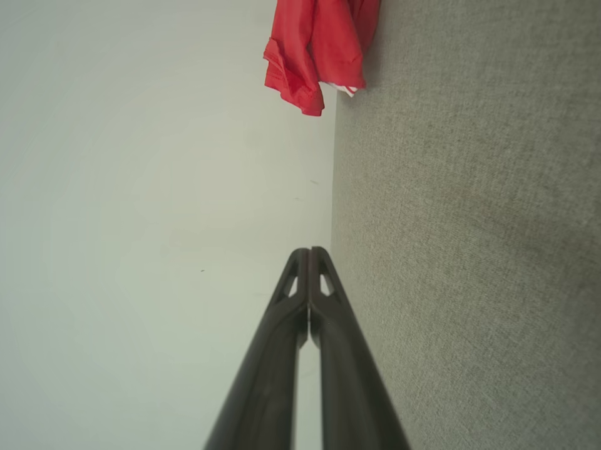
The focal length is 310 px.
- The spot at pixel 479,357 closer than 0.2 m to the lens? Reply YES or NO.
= YES
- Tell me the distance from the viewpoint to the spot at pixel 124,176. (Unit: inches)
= 20.9
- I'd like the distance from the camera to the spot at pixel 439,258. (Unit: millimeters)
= 163
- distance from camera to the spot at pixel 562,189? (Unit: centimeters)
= 9.5
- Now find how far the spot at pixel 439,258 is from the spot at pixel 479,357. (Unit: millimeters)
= 51
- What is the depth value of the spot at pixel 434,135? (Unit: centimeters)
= 15.9
